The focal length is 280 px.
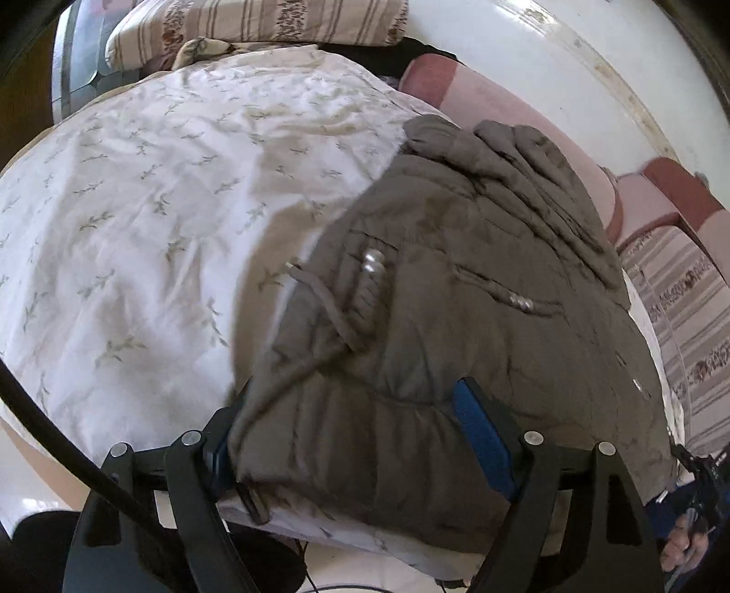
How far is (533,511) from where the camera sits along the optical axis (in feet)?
0.137

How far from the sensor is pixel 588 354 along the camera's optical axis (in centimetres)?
18.1

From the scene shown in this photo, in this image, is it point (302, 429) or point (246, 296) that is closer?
point (302, 429)

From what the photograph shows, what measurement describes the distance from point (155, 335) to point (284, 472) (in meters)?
0.081

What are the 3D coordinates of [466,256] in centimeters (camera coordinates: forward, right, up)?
(18.6, 7.2, 3.4)

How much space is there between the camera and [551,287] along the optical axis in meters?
0.223

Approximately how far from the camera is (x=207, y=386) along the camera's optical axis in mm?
95

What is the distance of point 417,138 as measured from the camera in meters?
0.294

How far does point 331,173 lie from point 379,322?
17.4cm

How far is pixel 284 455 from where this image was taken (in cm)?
7.2

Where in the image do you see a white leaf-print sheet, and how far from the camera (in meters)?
(159,205), 0.141 meters

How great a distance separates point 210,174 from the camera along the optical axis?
0.175 metres

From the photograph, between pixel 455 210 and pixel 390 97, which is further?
pixel 390 97

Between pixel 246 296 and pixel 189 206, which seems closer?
pixel 246 296

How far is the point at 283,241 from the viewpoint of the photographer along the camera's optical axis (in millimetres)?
152

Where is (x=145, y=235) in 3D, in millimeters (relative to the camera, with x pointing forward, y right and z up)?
(124, -127, 41)

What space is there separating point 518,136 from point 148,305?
511mm

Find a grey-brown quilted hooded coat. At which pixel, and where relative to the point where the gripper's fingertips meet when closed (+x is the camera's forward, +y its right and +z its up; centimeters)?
(456, 297), offset (1.9, 5.2, 3.9)

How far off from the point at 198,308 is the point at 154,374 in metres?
0.037

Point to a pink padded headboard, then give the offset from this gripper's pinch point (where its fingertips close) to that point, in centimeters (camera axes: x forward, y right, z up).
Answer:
(479, 95), offset (36.0, 27.8, 53.6)
